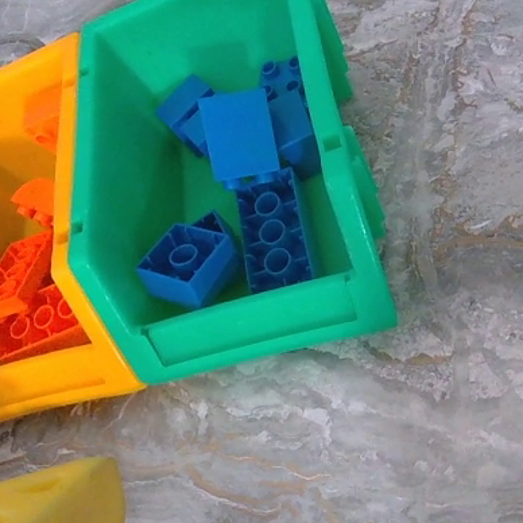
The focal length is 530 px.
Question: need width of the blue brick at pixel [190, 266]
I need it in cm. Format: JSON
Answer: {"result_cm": 4.0}

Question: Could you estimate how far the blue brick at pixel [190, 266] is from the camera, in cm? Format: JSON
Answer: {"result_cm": 23.1}

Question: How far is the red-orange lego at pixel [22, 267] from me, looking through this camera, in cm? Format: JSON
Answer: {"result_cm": 29.6}

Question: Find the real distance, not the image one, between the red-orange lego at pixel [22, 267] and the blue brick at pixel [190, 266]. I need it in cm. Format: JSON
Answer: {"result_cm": 13.0}

